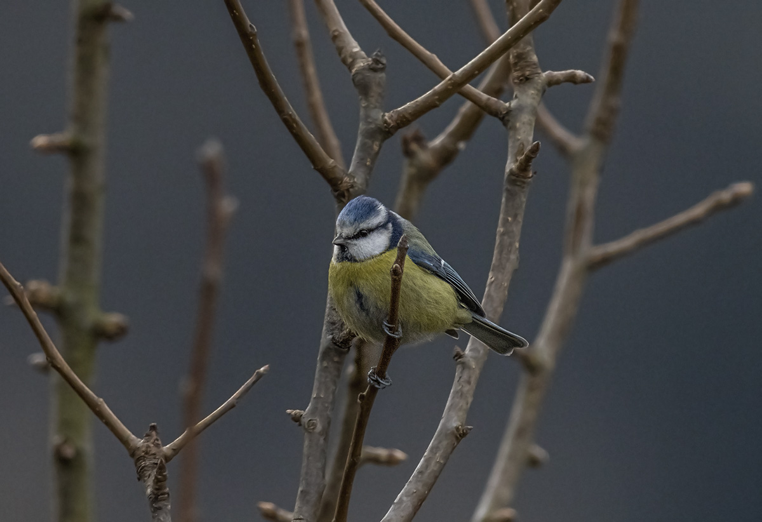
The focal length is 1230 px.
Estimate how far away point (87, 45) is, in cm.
47.8
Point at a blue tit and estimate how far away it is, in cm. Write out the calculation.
Pixel: (418, 286)
Endpoints: (336, 235), (508, 354)
Apparent size = √((508 - 336)² + (354 - 235)²) = 209 px
Physical size ≈ 10.4 cm
Depth = focal length · physical size / apparent size = 1230 · 10.4 / 209 = 61.2 cm
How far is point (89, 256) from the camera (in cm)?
46.0
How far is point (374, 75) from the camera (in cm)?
52.9
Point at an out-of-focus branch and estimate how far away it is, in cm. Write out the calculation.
Pixel: (670, 224)
Endpoints: (588, 262), (753, 186)
Apparent size = √((753 - 588)² + (262 - 186)²) = 182 px
Physical size ≈ 8.7 cm
Depth = focal length · physical size / apparent size = 1230 · 8.7 / 182 = 58.8 cm
